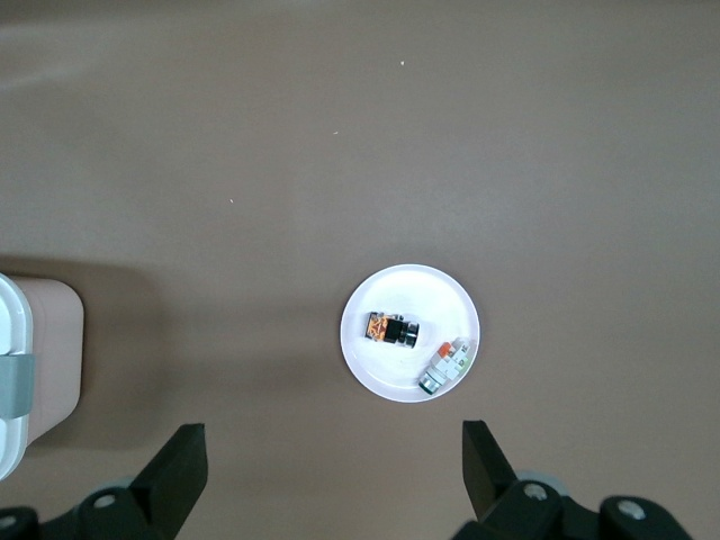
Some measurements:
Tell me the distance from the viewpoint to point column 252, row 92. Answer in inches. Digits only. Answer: 22.9
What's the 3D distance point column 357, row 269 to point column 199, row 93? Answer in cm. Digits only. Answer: 31.7
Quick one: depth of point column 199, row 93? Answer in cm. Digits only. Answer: 58.1
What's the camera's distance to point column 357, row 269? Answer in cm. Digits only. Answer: 59.1
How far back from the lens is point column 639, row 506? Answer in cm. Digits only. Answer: 9.4
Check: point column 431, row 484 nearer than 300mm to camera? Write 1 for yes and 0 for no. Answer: 0
